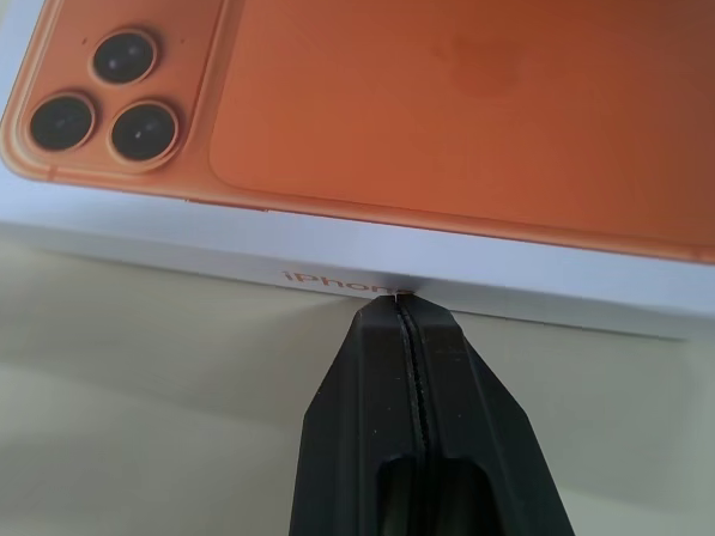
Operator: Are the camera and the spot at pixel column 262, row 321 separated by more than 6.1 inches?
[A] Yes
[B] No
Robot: B
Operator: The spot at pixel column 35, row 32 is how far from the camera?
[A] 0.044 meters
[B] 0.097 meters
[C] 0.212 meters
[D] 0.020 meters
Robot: B
